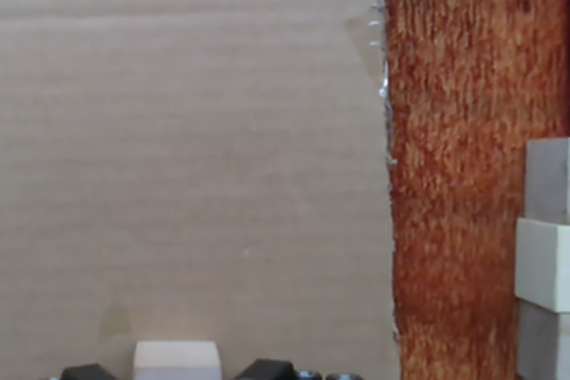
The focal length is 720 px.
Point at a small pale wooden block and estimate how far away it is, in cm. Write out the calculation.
Location: (176, 369)
Opposite edges: (134, 371), (221, 371)
Size in the image = 221 - 134 = 87 px
Actual size: about 2.8 cm
Distance from the camera = focal length * actual size / size in the image = 720 * 2.8 / 87 = 23.2 cm
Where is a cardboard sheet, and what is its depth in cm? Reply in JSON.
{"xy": [51, 195], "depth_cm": 26.0}
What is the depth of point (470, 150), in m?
0.27
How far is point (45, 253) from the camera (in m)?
0.26
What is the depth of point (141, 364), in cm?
23.4
